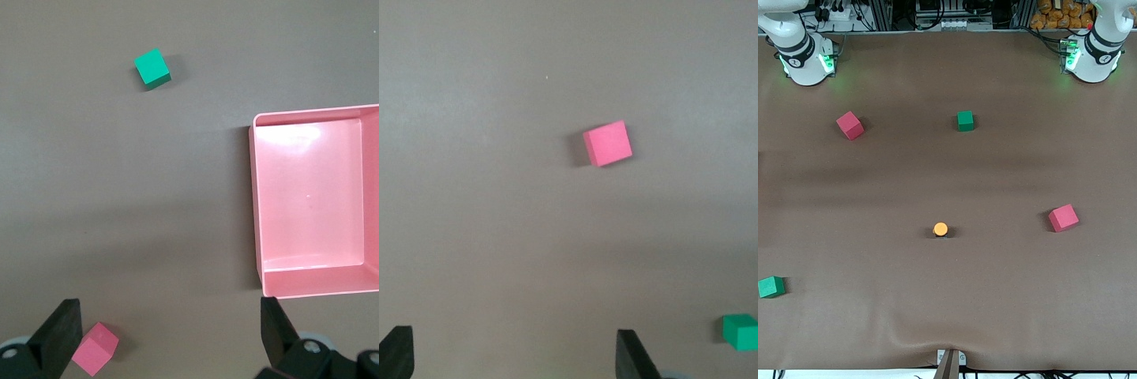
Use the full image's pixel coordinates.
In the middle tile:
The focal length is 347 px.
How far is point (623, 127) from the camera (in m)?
0.559
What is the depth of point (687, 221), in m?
0.651
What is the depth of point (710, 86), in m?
0.602
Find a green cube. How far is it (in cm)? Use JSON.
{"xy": [742, 332], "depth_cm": 64.8}
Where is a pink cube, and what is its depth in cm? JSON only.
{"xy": [607, 143], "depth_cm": 56.4}
